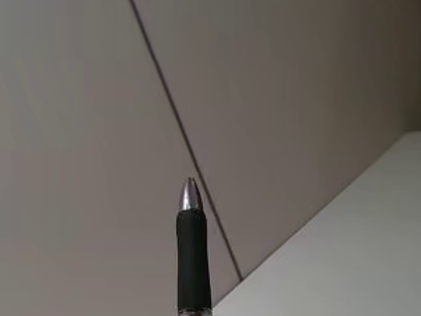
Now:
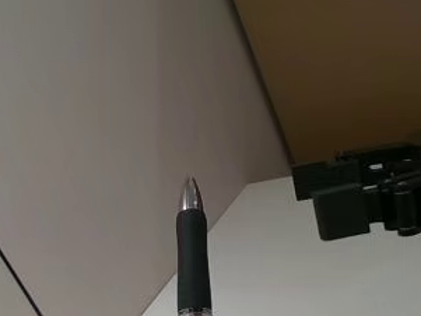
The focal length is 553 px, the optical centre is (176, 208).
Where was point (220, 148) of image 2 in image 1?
[378, 98]
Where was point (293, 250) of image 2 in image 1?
out of view
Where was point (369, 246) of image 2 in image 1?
out of view
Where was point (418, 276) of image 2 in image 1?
out of view
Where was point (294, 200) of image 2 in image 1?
out of view
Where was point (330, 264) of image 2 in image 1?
out of view
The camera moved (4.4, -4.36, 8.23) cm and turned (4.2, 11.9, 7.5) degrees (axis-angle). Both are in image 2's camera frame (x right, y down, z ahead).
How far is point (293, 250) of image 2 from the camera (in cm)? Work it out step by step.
In image 1: out of view, so can't triangulate
Depth ≈ 63.4 cm
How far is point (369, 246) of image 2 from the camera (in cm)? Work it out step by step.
In image 1: out of view, so can't triangulate
Depth ≈ 57.8 cm
